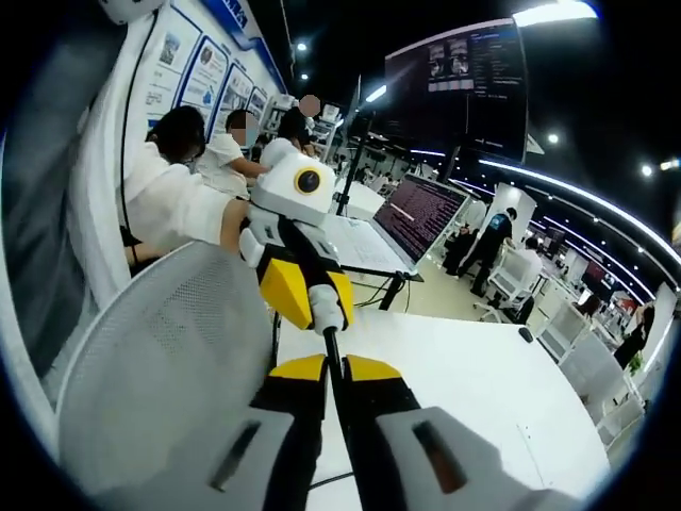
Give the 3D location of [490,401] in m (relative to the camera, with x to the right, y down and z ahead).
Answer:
(0.380, 0.368, 0.385)

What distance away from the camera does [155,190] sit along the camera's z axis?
0.206 meters

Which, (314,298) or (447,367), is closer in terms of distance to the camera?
(314,298)

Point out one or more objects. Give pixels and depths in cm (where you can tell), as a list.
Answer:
- gland (326,315): 12.7 cm
- cable (331,353)

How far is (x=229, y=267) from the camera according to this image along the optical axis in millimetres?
293

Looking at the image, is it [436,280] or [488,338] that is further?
[436,280]

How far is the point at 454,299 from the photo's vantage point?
2.741 metres

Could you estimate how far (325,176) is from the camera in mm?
208

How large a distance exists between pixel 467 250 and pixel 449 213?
3.488 meters

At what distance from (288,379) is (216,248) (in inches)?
9.44

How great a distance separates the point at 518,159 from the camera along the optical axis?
31.7 cm

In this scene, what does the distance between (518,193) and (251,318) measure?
6.670m

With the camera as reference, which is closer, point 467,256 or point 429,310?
point 429,310

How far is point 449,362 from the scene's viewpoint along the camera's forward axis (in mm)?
504

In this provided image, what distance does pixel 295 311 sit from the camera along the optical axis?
0.128 metres

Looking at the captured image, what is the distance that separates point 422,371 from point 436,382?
4.6 cm

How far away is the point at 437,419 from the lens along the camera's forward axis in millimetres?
50

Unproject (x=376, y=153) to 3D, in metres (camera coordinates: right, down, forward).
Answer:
(0.805, -2.312, 4.619)
